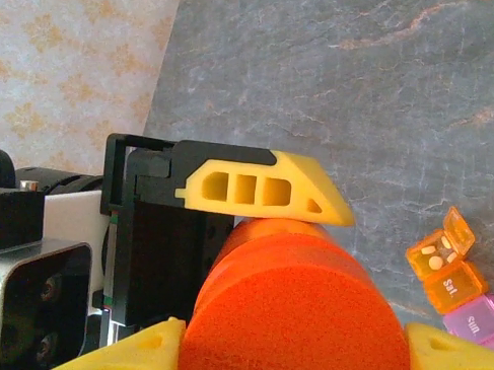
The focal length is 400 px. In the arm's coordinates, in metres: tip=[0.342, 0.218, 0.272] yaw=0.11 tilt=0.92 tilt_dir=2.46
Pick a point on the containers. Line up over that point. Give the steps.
Containers: at (466, 291)
Going straight down, the gripper lands at: (300, 345)
Offset right in the picture: about -0.045 m, after correcting for the viewing angle (in raw pixels, the point is right of the landing spot)
Offset up in the picture: about -0.005 m, after correcting for the viewing angle (in raw pixels, the point is above the landing spot)
Picture right, in the arm's axes = (cos(yaw), sin(yaw)) = (cos(0.11), sin(0.11)) = (0.994, 0.110)
Picture up, in the arm's axes = (-sin(yaw), cos(yaw)) = (-0.110, 0.994)
Move = offset right * picture right + offset up * picture up = -0.045 * (0.994, 0.110) + (-0.005) * (-0.110, 0.994) = (-0.044, -0.010) m
Goal = tip + move = (0.342, 0.218) + (-0.044, -0.010) = (0.298, 0.208) m
Length of the move = sqrt((-0.044)^2 + (-0.010)^2) = 0.045 m
Lined up to begin with (within 0.02 m)? 0.045 >= 0.02, so no
